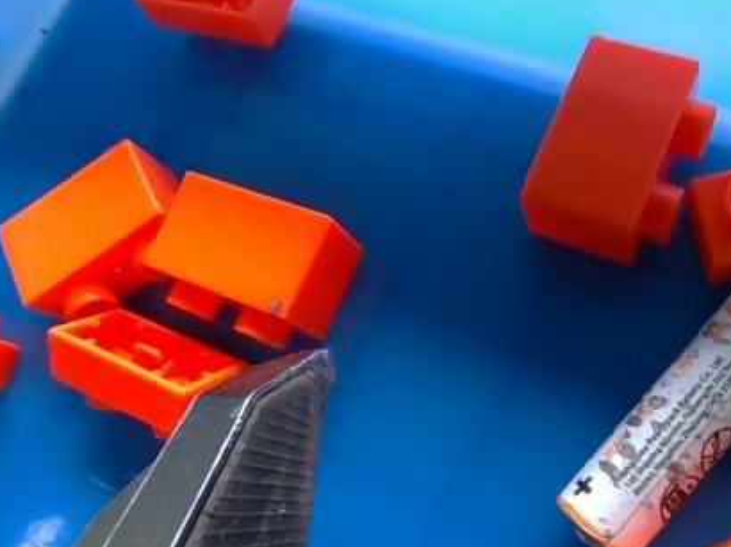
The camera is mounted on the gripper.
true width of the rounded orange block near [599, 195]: 2 cm.
